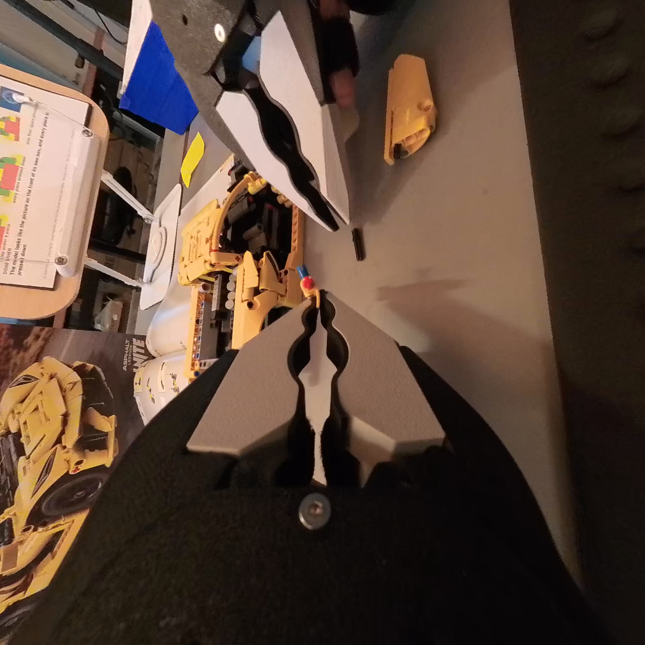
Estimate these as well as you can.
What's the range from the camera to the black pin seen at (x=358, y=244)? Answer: 189 millimeters
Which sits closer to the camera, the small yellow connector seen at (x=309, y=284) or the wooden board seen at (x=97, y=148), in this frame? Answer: the small yellow connector
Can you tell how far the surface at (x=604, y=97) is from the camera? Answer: 98 millimeters
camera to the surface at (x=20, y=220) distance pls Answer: 350 millimeters
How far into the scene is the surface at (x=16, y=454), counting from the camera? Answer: 320 millimeters
